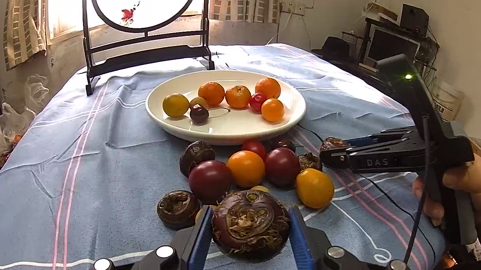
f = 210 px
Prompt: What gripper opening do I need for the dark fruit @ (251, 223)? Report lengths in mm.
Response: Around 40 millimeters.

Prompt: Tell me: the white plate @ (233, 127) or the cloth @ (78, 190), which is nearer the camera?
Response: The cloth.

